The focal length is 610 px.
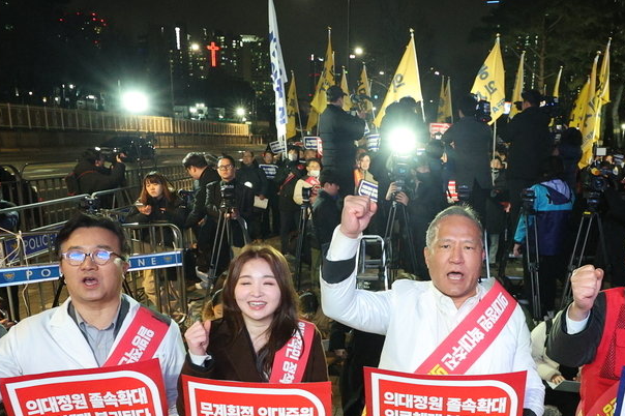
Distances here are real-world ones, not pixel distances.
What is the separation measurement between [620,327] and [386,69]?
63.3 metres

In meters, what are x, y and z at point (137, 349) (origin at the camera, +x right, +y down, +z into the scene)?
(-0.80, 0.68, 3.02)

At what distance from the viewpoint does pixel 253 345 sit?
2976mm

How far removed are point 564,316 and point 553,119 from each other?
7.36 meters

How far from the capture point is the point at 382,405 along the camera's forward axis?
2625mm

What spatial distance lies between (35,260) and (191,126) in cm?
4161

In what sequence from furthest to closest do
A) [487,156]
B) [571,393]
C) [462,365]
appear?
[487,156] → [571,393] → [462,365]

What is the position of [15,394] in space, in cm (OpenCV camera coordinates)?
(-123, 81, 280)

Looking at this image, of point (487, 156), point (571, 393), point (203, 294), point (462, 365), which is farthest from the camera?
point (203, 294)

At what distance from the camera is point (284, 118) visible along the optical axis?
9910mm

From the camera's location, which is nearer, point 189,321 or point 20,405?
point 20,405

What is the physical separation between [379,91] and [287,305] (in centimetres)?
5561

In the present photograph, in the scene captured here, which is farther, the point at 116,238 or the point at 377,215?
the point at 377,215

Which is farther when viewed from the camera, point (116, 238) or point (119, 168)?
point (119, 168)

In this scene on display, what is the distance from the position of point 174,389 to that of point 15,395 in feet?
2.19

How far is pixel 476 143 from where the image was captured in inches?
320

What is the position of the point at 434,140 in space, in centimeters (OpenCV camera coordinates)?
(197, -106, 966)

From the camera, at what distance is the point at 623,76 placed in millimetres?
37348

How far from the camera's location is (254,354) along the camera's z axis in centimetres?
295

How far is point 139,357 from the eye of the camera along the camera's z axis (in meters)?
3.00

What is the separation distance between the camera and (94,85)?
67.0m

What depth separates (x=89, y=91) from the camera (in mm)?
67144

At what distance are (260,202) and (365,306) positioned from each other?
9055 millimetres
